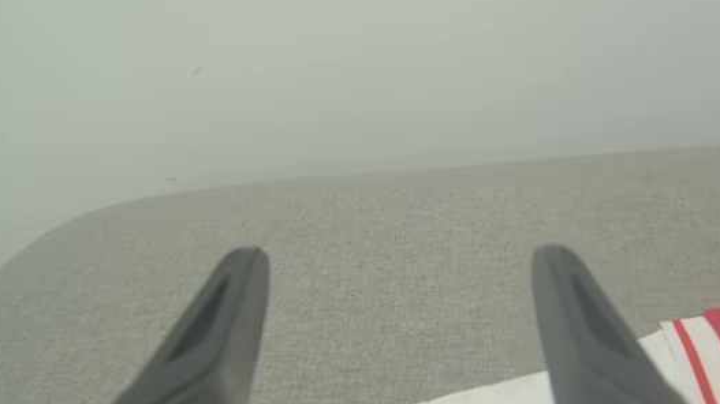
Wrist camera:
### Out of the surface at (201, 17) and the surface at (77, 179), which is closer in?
surface at (201, 17)

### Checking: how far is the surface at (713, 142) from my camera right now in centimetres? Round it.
60

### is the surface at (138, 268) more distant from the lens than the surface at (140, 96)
no

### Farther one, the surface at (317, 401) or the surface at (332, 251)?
surface at (332, 251)

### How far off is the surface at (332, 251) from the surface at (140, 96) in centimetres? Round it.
39

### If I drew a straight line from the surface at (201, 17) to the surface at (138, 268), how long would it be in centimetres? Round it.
31

